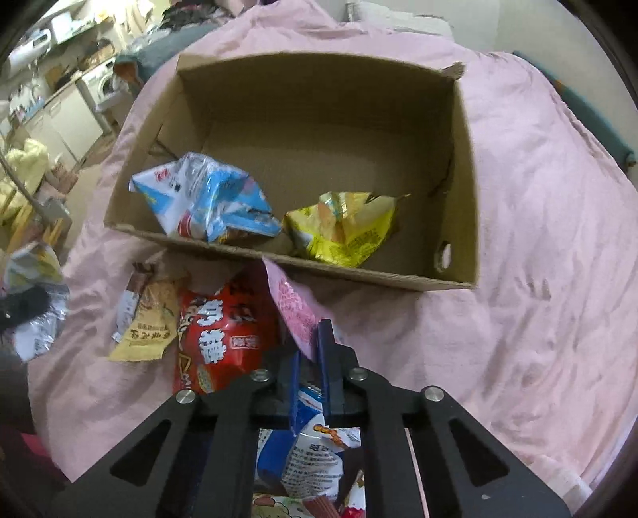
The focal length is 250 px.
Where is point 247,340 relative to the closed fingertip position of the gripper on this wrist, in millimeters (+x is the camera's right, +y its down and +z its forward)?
(-38, 9, 11)

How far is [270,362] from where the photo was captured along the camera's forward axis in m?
0.093

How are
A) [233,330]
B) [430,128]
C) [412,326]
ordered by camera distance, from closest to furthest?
[233,330] → [412,326] → [430,128]

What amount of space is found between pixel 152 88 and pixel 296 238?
49.4cm

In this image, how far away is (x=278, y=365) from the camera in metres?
0.090

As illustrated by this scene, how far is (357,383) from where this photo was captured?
0.241 feet

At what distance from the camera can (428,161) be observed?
221 millimetres

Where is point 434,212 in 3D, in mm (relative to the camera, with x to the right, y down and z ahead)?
(115, -48, 200)

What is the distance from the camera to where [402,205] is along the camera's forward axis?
0.748 ft

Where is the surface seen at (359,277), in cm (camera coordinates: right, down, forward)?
(3.2, 0.7, 15.1)

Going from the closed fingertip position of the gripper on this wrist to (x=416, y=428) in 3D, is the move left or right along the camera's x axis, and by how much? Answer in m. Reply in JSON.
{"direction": "right", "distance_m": 0.033}

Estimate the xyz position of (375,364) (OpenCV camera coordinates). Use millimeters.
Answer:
(52, 77, 175)

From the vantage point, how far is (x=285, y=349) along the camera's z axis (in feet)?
0.328

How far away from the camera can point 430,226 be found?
0.207 metres

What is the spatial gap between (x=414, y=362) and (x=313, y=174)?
0.658ft

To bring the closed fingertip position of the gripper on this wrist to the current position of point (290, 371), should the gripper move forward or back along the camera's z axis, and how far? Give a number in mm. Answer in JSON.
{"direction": "back", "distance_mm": 44}

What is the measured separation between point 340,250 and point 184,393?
132mm

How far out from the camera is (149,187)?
0.500ft

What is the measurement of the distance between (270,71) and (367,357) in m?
0.270

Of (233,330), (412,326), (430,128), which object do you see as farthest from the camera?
(430,128)

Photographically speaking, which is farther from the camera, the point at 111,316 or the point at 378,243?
the point at 111,316

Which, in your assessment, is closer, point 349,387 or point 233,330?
point 349,387

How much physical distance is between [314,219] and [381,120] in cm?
16.2

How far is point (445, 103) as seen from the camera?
16.2 centimetres

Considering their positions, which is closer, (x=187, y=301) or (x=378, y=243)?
(x=378, y=243)

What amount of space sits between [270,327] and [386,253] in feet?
0.410

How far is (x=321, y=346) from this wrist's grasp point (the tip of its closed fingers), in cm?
3.2
